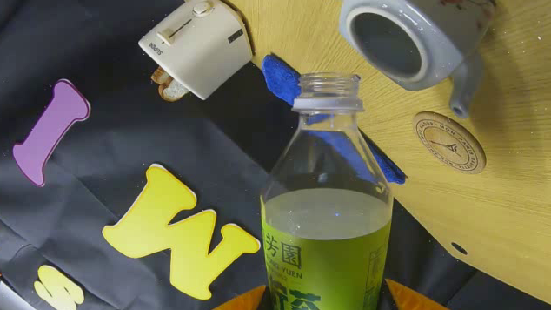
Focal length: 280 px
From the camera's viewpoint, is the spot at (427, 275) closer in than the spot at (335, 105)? no
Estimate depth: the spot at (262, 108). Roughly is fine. ~59 centimetres
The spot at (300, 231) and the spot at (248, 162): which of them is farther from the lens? the spot at (248, 162)
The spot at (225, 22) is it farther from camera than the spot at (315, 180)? yes
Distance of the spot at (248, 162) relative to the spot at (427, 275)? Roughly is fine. ~68 centimetres
